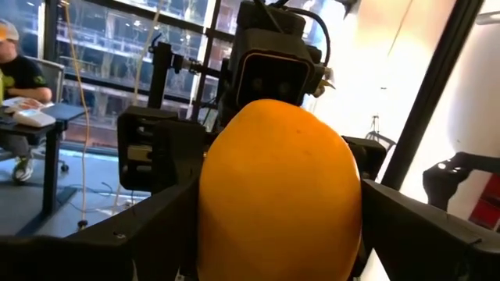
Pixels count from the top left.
> what depth is the yellow-orange oval fruit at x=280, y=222 at
(in meters) Just the number.
0.085
